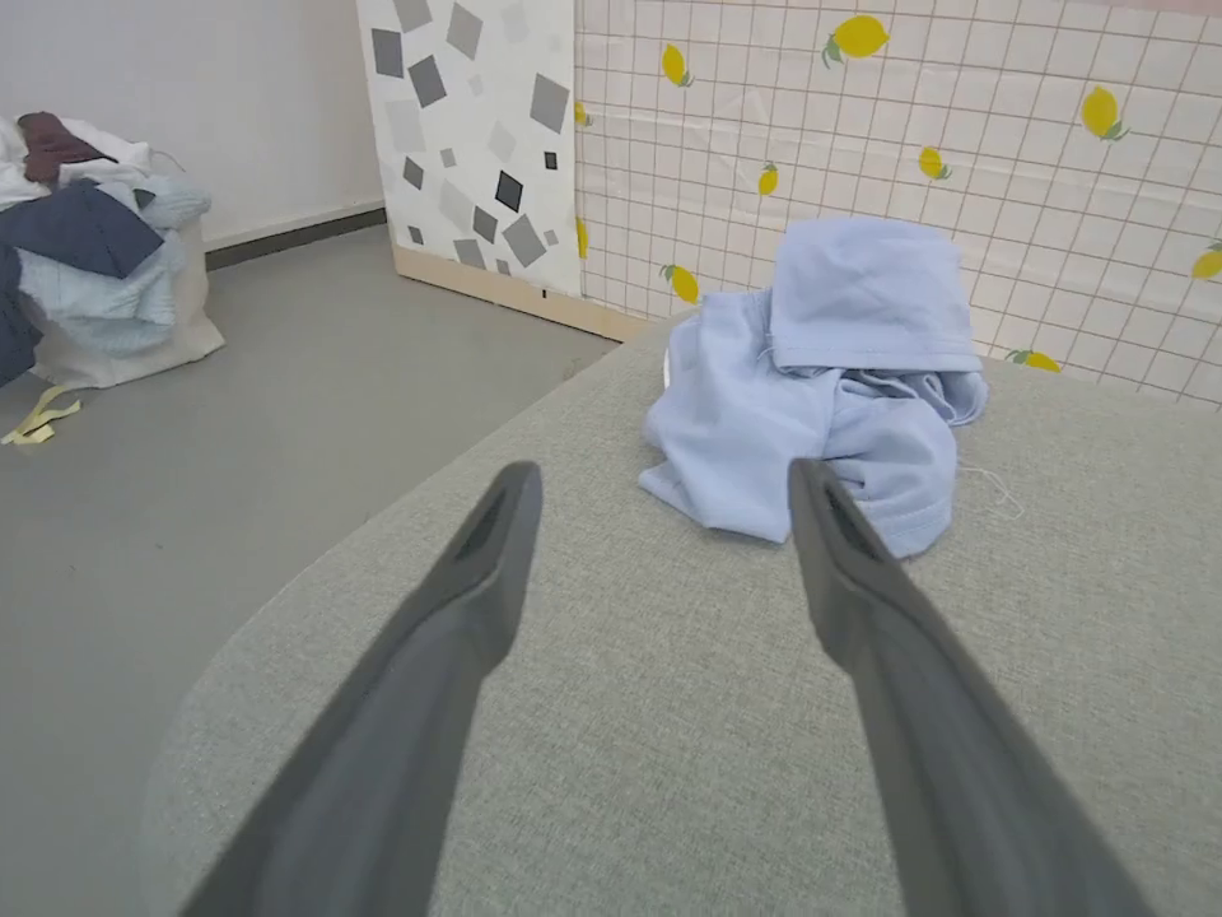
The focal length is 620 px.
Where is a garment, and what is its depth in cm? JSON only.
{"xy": [828, 364], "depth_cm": 32.8}
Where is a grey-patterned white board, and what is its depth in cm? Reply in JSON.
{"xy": [471, 59], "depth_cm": 114.3}
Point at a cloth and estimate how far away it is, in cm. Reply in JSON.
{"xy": [59, 148], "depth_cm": 98.4}
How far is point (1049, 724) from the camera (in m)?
0.215
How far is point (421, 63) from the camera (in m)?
1.203
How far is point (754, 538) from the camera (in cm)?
29.2
